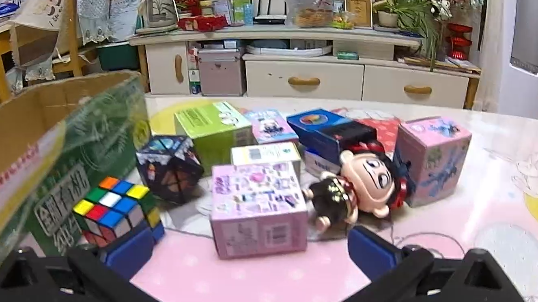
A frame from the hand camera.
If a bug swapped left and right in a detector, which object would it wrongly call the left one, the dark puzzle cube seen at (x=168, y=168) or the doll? The doll
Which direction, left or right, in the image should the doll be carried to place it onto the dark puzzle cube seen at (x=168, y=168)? Left
